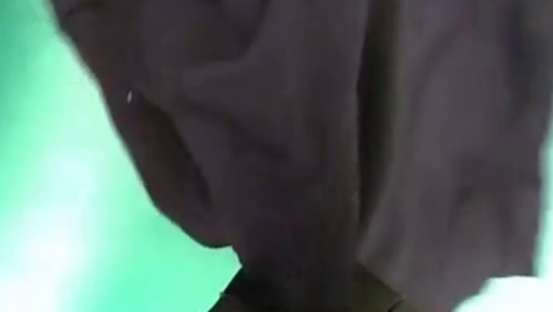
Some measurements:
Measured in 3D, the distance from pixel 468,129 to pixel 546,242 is 3.2 in.
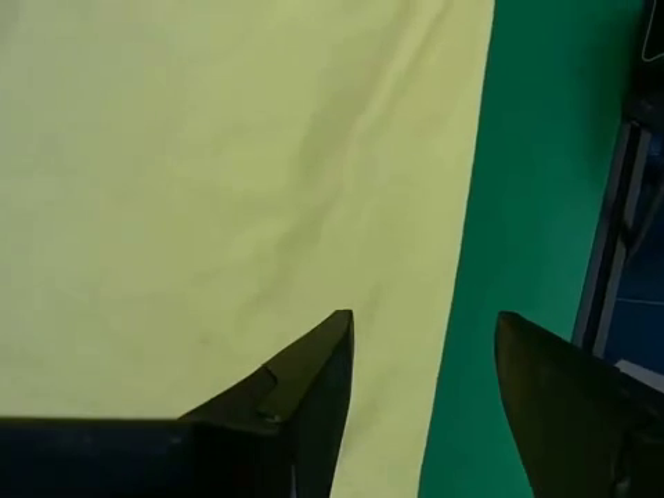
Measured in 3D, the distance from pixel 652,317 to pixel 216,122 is 14.7 in.
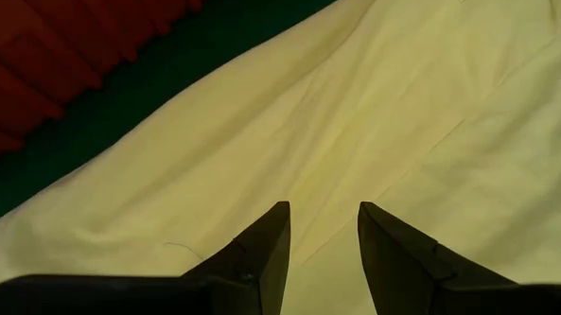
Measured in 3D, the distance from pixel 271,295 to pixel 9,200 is 8.5 in.
